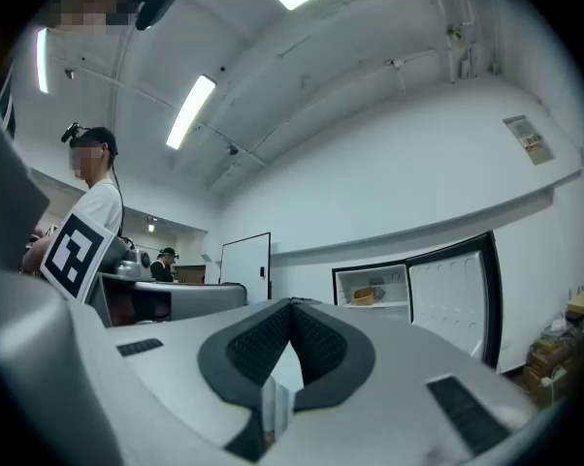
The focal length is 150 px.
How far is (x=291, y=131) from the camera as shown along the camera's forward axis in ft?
6.108

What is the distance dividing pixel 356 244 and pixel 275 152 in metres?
1.943

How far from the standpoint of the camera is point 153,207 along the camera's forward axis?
88.84 inches

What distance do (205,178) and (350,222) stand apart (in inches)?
133.58

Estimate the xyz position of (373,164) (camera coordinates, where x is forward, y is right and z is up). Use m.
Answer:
(1.264, 0.812, 0.679)

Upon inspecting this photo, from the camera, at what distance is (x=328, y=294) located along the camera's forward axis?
4.645 feet

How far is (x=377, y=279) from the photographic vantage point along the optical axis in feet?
2.712

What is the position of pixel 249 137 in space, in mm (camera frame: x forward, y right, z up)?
(2048, -685, 1556)

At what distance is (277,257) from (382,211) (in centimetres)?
139.4

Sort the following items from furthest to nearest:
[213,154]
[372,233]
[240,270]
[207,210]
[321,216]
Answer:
[207,210] → [213,154] → [240,270] → [321,216] → [372,233]

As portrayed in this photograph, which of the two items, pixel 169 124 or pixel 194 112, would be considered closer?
pixel 194 112

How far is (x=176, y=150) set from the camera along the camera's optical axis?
2233 millimetres

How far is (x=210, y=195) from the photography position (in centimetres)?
330.0

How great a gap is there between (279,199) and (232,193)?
176.2 cm

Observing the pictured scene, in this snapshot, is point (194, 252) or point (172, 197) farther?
point (194, 252)

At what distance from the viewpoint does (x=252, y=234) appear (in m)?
2.274

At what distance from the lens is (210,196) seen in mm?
3278

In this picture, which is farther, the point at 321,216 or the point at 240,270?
the point at 240,270

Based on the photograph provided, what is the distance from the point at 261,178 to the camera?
2532 millimetres

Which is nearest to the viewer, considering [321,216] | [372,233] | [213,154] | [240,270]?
[372,233]

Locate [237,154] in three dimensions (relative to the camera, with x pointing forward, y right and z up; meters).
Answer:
(2.328, -0.987, 1.409)

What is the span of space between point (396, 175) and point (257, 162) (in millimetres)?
2264

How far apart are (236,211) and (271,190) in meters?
1.042
